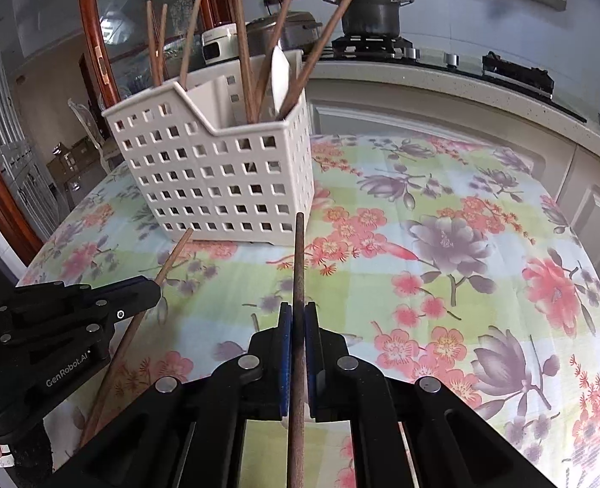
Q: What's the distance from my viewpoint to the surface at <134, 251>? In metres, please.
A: Depth: 0.250m.
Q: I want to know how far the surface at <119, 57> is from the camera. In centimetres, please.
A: 83.2cm from the camera.
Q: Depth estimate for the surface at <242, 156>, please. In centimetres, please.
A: 16.4cm.
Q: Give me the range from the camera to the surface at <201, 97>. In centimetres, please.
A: About 16.5cm from the camera.
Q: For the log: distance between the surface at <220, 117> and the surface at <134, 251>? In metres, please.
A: Estimated: 0.172m.
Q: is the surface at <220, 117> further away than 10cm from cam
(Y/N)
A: Y
